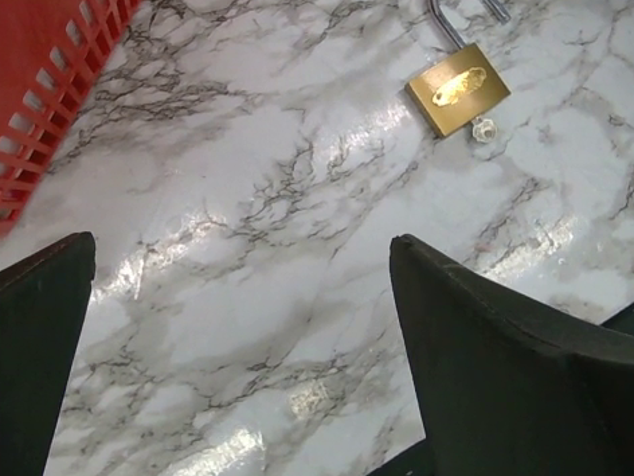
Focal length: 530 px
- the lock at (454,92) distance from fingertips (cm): 30.6
